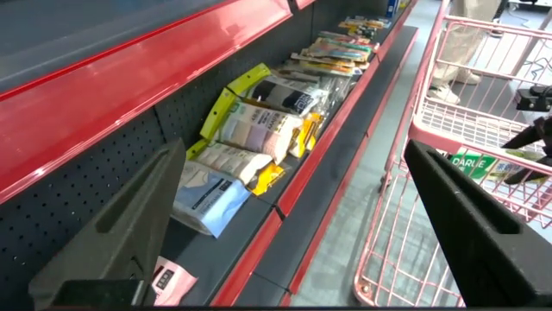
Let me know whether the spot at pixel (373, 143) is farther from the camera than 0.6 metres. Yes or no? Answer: yes
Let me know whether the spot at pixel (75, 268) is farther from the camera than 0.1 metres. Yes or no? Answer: no
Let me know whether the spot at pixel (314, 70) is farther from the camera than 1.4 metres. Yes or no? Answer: no
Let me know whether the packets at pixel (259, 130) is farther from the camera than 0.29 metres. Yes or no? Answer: yes
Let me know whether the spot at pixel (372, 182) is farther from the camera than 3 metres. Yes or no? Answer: no
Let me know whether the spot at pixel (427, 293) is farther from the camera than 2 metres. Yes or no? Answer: no
